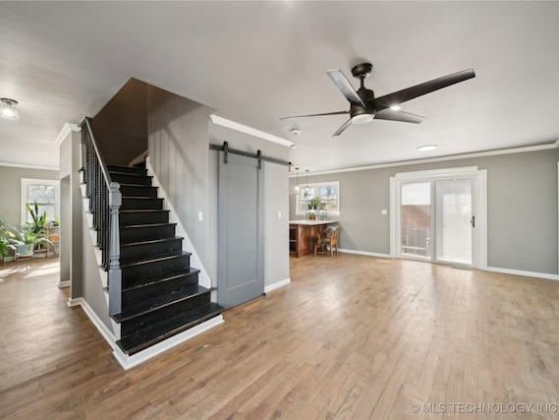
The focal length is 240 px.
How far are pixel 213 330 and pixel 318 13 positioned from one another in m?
2.98

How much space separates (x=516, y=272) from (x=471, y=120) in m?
3.64

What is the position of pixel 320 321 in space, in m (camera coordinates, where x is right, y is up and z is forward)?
(0.50, -1.35, 2.92)

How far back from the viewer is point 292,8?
1418 mm

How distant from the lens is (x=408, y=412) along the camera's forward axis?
5.40 ft

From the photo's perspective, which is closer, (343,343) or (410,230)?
(343,343)

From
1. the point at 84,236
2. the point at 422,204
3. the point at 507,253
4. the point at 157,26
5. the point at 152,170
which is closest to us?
the point at 157,26

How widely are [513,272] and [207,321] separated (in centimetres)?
597

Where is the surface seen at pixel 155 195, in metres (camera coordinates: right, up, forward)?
(-2.02, 0.24, 3.87)

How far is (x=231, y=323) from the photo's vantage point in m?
2.85

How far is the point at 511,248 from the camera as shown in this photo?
195 inches

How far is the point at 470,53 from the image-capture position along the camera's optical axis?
1868mm

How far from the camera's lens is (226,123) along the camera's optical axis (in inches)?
129

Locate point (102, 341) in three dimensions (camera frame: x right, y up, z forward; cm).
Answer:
(-183, -136, 245)

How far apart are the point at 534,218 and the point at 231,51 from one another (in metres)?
6.16

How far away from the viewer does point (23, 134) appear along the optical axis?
3.84 metres

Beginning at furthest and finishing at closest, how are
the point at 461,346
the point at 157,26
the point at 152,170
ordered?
the point at 152,170
the point at 461,346
the point at 157,26

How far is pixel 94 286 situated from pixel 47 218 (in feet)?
19.5

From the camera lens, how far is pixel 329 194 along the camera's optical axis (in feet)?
25.5

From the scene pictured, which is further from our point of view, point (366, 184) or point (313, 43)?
point (366, 184)

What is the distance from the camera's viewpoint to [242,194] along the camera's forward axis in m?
3.48

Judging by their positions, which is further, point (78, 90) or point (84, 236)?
point (84, 236)

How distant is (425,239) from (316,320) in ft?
14.6
